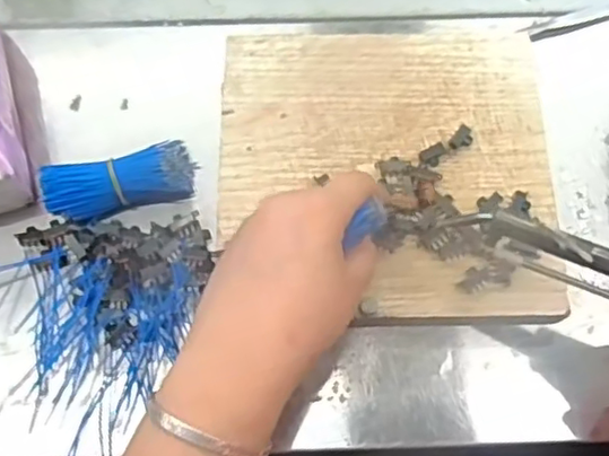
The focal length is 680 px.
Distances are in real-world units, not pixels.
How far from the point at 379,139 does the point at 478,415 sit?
0.713 ft

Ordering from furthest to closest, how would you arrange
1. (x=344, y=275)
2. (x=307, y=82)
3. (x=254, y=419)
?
1. (x=307, y=82)
2. (x=344, y=275)
3. (x=254, y=419)

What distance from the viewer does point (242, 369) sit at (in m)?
0.305

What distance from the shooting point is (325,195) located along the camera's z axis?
0.345 m

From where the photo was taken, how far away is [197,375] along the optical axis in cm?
31.3

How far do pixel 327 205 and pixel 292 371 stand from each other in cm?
8.4

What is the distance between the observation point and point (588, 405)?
46.6cm

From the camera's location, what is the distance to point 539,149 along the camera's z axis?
1.438 feet

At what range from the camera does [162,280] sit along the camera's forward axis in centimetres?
41.5

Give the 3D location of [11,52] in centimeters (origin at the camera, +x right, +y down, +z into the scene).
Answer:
(-21.1, -12.7, 49.8)

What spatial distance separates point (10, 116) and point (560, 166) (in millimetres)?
367

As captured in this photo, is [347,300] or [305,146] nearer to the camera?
[347,300]

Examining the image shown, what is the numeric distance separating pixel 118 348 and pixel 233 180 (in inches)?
4.86

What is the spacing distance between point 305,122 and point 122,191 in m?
0.125

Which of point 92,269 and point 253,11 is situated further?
point 253,11

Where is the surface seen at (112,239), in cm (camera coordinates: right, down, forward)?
(-11.8, 0.7, 42.3)

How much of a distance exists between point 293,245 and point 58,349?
17.7 cm

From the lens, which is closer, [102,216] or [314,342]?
[314,342]

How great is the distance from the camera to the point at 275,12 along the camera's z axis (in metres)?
0.501

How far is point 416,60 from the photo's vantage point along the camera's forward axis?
46.2cm

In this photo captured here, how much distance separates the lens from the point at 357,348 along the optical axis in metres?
0.533

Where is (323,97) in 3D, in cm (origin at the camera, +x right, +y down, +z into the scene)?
(1.3, -8.7, 45.2)

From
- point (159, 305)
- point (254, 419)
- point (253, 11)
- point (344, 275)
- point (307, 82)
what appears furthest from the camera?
point (253, 11)
